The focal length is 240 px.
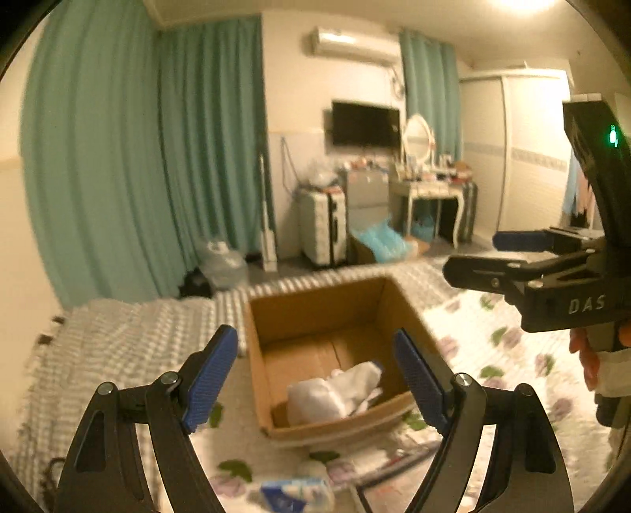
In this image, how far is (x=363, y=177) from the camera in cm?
179.7

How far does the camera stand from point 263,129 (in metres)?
1.812

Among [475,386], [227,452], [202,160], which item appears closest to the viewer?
[475,386]

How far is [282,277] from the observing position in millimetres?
1981

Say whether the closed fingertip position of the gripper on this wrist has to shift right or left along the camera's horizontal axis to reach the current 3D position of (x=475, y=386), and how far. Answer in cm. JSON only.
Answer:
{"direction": "right", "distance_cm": 5.6}

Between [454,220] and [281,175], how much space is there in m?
1.830

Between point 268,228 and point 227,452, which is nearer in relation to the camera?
point 227,452

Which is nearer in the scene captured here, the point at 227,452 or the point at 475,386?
the point at 475,386

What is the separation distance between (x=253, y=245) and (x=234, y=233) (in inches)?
8.48

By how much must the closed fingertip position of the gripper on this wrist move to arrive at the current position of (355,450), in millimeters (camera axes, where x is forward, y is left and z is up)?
(117, -56, -207)

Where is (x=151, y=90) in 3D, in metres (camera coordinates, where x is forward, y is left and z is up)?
(1.179, 1.237, 1.339)

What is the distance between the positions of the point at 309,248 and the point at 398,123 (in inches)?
59.76

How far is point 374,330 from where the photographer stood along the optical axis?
1.341ft

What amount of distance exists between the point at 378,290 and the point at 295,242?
1.930 m

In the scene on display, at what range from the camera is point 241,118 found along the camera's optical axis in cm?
172.4

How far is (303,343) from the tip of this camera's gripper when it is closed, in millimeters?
274

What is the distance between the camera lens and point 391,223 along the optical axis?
7.402 feet

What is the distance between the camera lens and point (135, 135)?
1.054 metres

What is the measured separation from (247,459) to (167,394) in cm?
27.0

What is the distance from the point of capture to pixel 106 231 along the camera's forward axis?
0.801m

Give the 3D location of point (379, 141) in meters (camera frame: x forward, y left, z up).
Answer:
(2.026, -0.631, 1.167)

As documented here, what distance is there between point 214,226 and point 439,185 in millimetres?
2090

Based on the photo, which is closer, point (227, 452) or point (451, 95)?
point (227, 452)

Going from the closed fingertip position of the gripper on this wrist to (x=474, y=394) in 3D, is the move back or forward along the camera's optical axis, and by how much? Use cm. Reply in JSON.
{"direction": "back", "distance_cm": 7.1}

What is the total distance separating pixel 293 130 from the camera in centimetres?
185.2

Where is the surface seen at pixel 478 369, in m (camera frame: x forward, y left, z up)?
(0.313, -0.279, -0.175)

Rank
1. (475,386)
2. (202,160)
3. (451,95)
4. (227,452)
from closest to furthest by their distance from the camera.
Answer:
1. (475,386)
2. (227,452)
3. (202,160)
4. (451,95)
